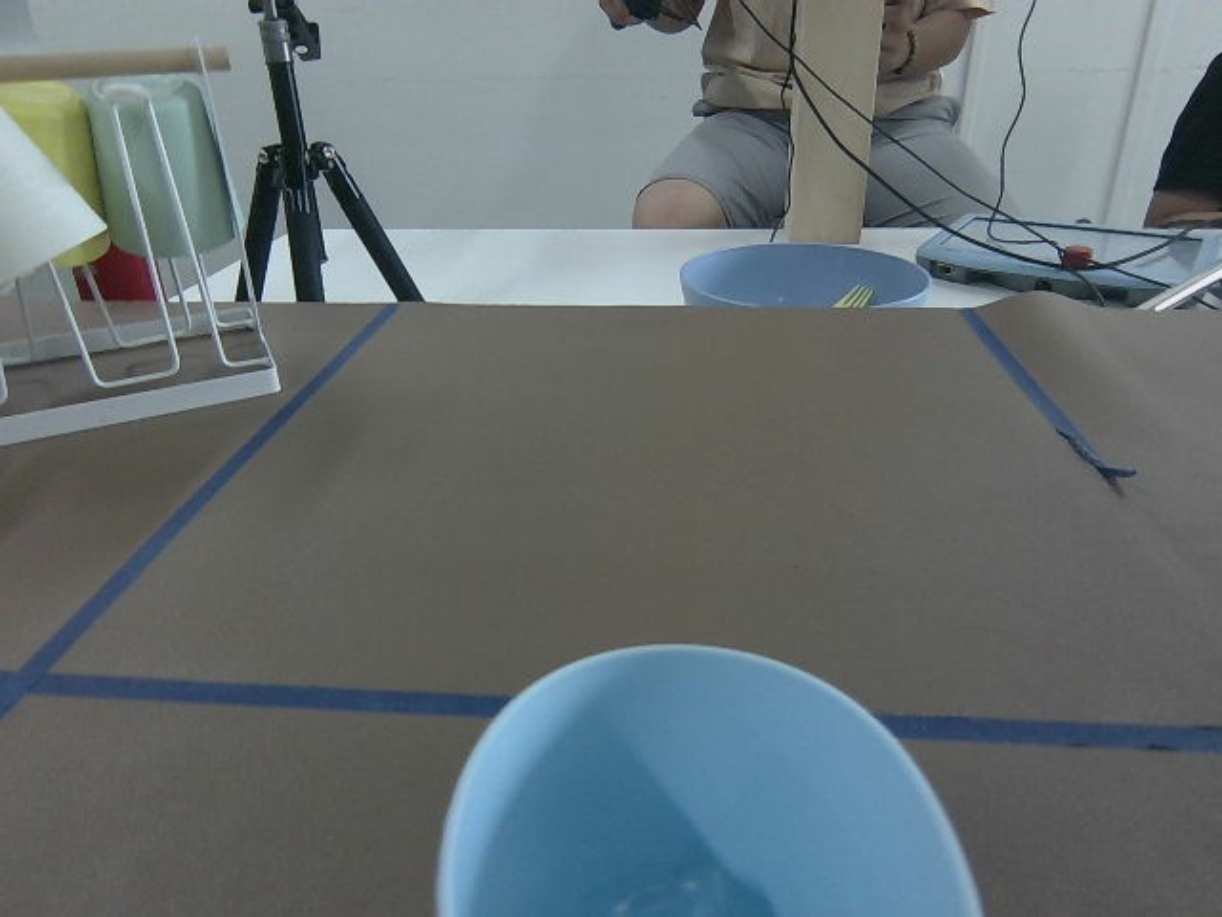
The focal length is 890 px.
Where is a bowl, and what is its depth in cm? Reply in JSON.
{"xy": [808, 276], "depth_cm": 78.8}
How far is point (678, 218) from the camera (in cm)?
128.3
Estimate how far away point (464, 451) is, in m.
0.433
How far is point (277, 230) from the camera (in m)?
0.861
